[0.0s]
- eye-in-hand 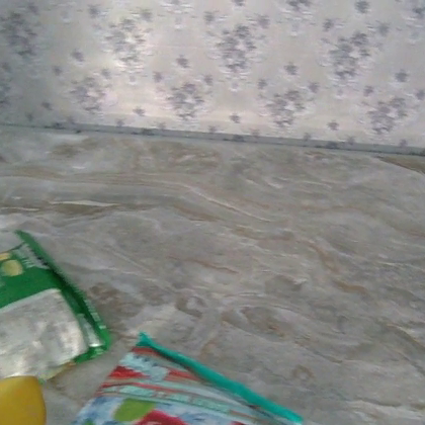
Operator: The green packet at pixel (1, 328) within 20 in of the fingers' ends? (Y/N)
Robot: Y
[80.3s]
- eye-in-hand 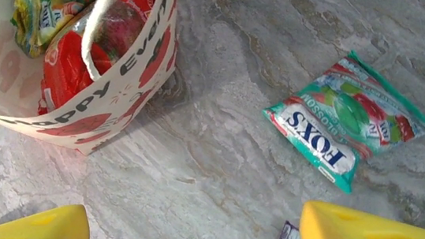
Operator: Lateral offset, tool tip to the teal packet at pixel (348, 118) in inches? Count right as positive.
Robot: +7.3
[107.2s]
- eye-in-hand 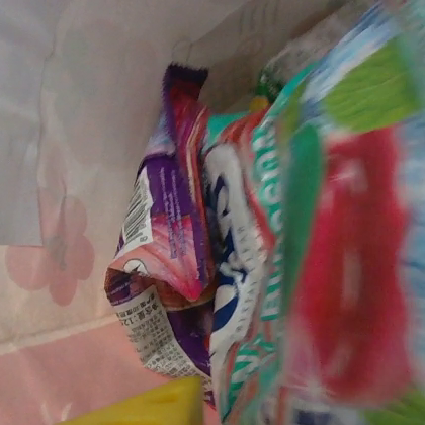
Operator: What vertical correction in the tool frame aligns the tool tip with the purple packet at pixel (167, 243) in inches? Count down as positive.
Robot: -1.0
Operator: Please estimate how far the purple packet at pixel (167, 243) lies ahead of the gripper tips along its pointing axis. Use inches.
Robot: 1.1
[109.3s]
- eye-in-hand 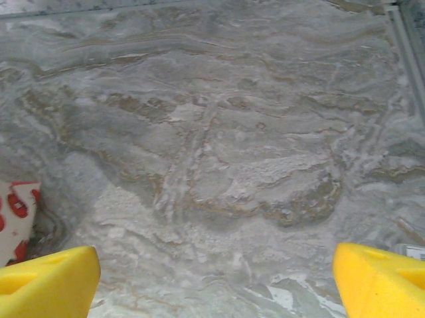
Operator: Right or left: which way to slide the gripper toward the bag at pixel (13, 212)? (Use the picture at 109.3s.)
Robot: left
